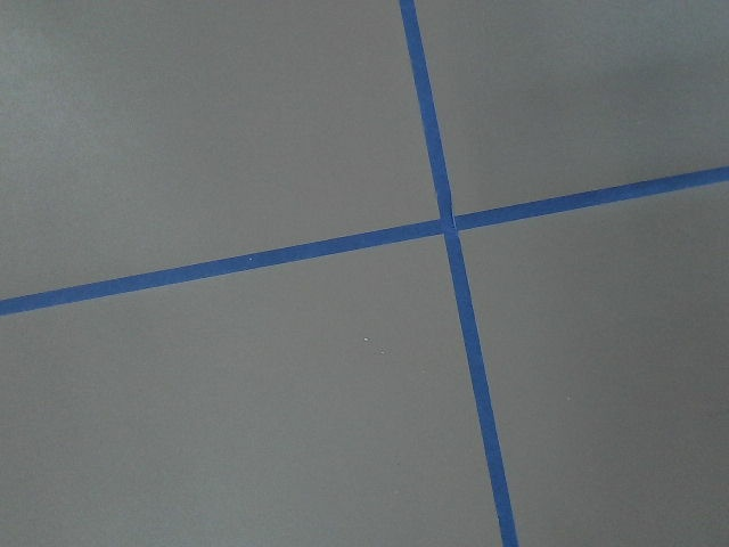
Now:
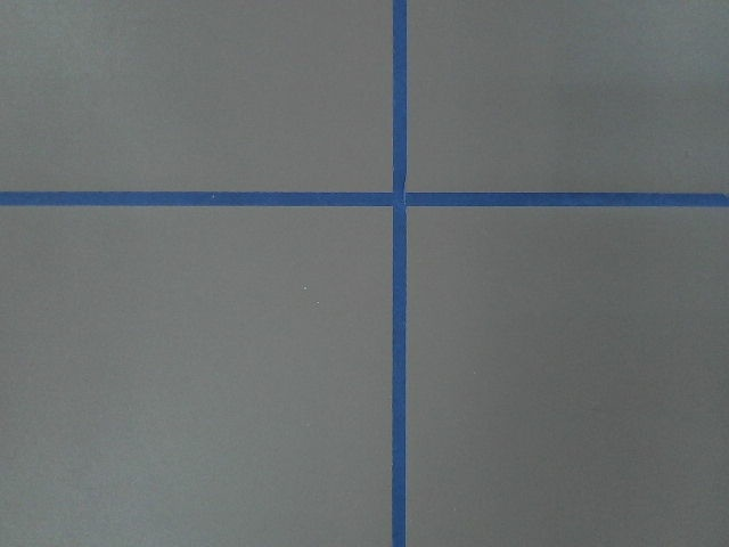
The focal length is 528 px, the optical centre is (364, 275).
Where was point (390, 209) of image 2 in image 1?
[440, 237]
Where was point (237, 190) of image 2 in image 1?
[274, 248]
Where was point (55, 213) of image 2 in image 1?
[83, 308]
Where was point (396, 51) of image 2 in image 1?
[416, 73]
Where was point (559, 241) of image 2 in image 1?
[629, 237]
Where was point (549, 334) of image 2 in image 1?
[641, 340]
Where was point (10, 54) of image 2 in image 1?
[13, 150]
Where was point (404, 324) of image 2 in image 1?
[481, 358]
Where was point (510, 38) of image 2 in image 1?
[532, 37]
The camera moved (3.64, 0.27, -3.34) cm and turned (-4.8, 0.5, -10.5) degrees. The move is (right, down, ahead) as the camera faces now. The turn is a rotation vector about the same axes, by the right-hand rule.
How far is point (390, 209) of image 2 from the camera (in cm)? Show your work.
Same point in image 1: (440, 237)
Lens distortion: small
With the camera's turn undone = (440, 237) rotated by (4.8, -0.5, 10.5) degrees = (446, 207)
Parallax in x = 446 − 390 = 56 px
Pixels from centre = 446 − 364 = 82 px
Depth = (focal length × move right − pixels from centre × move ahead) / parallax = (528 × 3.64 − 82 × (-3.34)) / 56 = (1921.92 − (-273.88)) / 56 = 2195.8 / 56 = 39.2 cm
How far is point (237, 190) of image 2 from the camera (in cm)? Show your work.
Same point in image 1: (274, 248)
Lens distortion: small
With the camera's turn undone = (274, 248) rotated by (4.8, -0.5, 10.5) degrees = (279, 187)
Parallax in x = 279 − 237 = 42 px
Pixels from centre = 279 − 364 = -85 px
Depth = (focal length × move right − pixels from centre × move ahead) / parallax = (528 × 3.64 − (-85) × (-3.34)) / 42 = (1921.92 − 283.9) / 42 = 1638.02 / 42 = 39.0 cm
